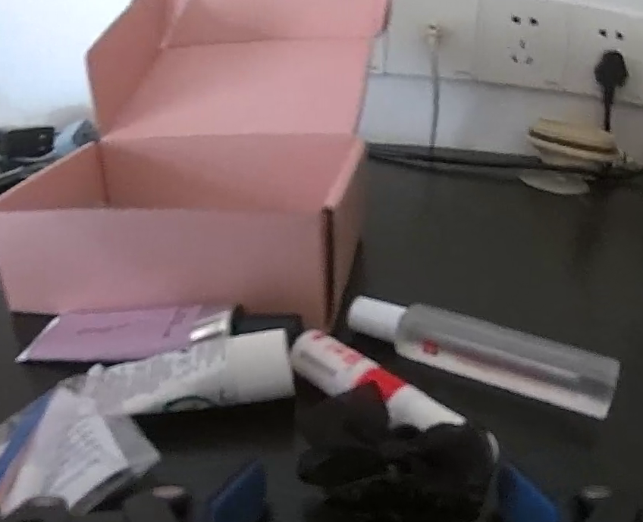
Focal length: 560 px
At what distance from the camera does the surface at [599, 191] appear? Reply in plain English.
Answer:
42.5 cm, roughly.
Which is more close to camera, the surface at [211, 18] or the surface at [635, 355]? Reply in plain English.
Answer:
Looks like the surface at [635, 355].
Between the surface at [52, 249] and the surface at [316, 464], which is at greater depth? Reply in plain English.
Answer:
The more distant is the surface at [52, 249].
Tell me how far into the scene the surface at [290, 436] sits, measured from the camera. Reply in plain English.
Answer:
The surface at [290, 436] sits about 18.6 cm away.
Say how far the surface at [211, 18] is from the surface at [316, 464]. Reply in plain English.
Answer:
~37.1 cm
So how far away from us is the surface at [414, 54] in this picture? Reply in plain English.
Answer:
Looks like 51.0 cm.
